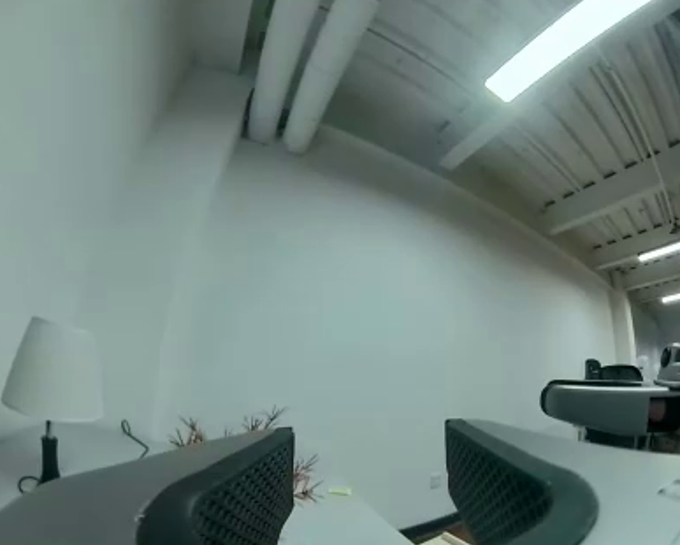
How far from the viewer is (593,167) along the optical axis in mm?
1793

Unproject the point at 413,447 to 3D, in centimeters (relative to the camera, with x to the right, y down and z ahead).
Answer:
(42.6, 104.3, 135.5)

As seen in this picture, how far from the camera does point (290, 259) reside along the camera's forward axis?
4.576 ft

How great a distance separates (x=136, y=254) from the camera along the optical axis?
3.090 feet

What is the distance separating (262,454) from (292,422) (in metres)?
1.30

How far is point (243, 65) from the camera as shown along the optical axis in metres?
1.35

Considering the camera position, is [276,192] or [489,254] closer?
[276,192]

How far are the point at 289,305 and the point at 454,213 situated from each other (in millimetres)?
1464

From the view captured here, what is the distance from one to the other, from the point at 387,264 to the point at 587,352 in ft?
10.20

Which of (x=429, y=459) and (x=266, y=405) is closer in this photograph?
(x=266, y=405)

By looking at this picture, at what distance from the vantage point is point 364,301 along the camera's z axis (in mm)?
1488

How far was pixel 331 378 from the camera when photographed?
130.5 cm

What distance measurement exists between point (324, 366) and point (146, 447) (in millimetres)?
854

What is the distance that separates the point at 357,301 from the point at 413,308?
38.7cm

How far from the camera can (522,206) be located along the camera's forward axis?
2.31 m

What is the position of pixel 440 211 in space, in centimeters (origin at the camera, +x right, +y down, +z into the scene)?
(75.4, -46.8, 190.9)

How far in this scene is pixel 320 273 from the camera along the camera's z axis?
1.44 meters

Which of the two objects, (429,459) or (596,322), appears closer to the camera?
(429,459)

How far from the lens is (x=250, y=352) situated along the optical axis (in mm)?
1205

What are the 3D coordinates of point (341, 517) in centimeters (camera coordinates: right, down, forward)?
(-0.7, 58.2, 48.9)

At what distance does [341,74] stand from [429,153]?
1020mm

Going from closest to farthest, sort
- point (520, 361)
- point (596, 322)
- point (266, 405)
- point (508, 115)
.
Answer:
point (266, 405)
point (508, 115)
point (520, 361)
point (596, 322)

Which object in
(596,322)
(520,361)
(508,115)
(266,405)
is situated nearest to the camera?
(266,405)
